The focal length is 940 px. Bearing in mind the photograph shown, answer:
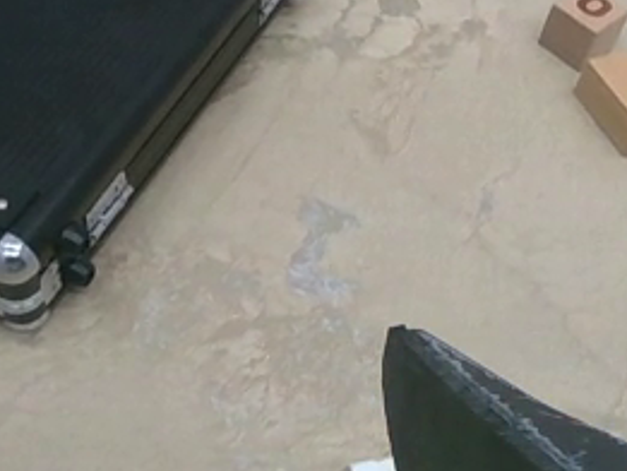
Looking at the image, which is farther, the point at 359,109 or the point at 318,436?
the point at 359,109

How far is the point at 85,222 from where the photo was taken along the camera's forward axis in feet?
1.325

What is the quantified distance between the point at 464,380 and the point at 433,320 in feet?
1.072

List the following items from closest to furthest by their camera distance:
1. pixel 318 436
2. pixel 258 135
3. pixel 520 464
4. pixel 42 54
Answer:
pixel 520 464 → pixel 318 436 → pixel 42 54 → pixel 258 135

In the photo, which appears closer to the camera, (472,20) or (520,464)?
(520,464)

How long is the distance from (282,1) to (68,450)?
0.930 ft

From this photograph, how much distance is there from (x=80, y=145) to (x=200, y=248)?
8.3 centimetres

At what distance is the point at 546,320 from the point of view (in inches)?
17.79

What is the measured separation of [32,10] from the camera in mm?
449

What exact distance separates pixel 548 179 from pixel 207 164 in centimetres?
17.4

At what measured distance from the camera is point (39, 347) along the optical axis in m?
0.414

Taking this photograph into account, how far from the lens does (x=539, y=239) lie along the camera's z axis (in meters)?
0.478

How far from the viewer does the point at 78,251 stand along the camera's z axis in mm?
398

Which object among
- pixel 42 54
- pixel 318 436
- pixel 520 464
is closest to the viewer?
pixel 520 464

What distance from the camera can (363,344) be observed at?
434 millimetres

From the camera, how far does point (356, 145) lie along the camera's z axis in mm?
500

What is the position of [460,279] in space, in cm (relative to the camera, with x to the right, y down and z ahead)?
(6.7, 2.0, 46.0)

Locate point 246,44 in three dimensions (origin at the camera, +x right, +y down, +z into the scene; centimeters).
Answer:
(-3.7, -10.5, 51.1)

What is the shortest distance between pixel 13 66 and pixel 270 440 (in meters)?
0.208

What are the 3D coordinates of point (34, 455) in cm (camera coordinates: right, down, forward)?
(-11.7, 9.3, 38.6)

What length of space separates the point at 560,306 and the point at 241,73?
0.207 m

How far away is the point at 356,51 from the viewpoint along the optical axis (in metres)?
0.540
